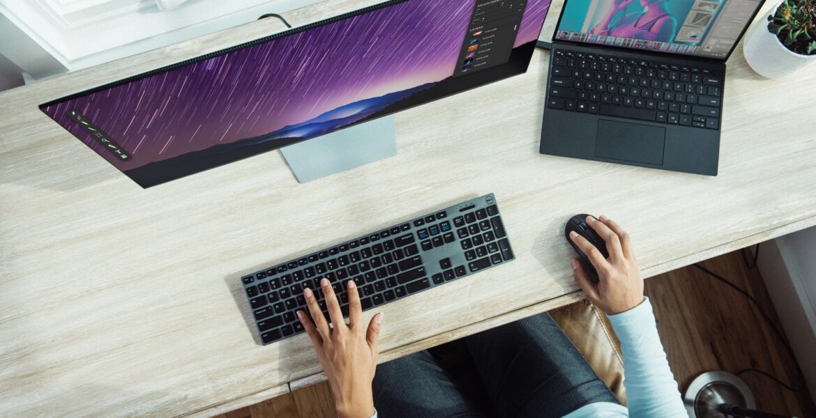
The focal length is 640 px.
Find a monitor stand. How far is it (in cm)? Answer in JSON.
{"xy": [342, 149], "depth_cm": 103.4}
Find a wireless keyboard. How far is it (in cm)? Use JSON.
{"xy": [381, 265], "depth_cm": 103.5}
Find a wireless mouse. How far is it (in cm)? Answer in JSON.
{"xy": [590, 237], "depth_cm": 101.7}
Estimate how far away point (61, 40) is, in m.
1.11
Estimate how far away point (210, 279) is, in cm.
104.0
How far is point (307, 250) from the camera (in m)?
1.05
